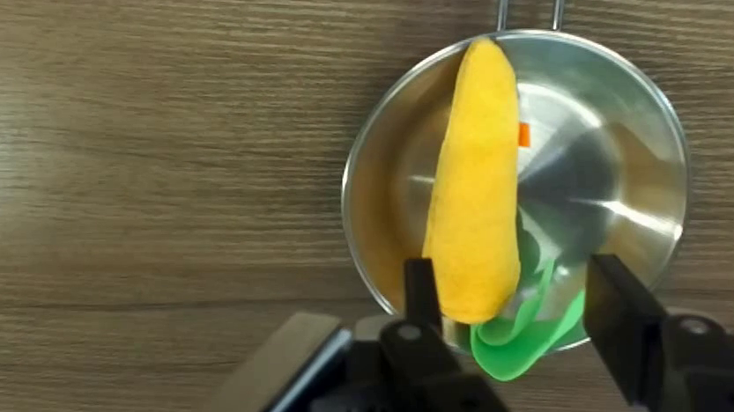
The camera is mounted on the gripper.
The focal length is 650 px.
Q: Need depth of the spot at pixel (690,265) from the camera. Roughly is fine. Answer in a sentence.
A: That's 11 inches.
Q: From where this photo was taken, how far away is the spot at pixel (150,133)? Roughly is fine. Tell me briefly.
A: 11 inches from the camera.
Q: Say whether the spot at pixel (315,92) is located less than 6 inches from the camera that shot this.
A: no
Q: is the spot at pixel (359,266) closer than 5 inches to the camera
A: no
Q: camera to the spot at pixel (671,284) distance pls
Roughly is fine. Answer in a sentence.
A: It's roughly 12 inches from the lens.
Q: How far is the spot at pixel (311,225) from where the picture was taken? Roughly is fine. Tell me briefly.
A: 11 inches or so.
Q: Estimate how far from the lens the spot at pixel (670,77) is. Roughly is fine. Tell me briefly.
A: Maybe 10 inches.
